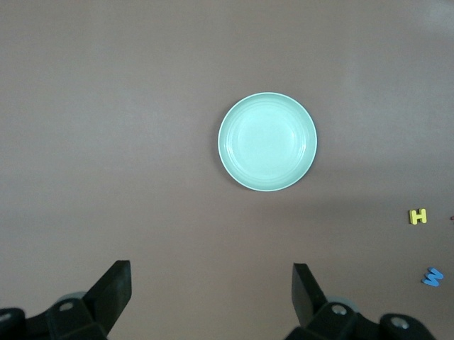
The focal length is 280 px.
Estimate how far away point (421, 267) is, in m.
0.606
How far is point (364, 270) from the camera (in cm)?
60.7
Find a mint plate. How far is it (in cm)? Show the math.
Position in the image: (267, 142)
Endpoints: (218, 142), (317, 142)
Span in pixels = 317 − 218 = 99 px
True span ≈ 20.1 cm
Distance from the camera = focal length × true span / span in pixels = 280 × 20.1 / 99 = 56.8 cm
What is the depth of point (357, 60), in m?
0.564
